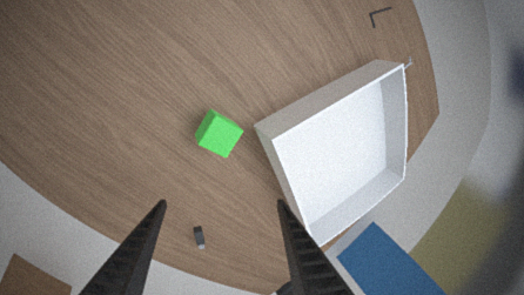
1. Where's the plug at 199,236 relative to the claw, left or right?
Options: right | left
left
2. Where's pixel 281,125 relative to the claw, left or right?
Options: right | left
right
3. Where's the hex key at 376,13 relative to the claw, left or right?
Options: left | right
right
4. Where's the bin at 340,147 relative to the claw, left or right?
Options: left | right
right
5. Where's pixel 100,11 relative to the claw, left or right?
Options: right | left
left
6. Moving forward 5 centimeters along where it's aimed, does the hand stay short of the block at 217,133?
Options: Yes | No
Yes
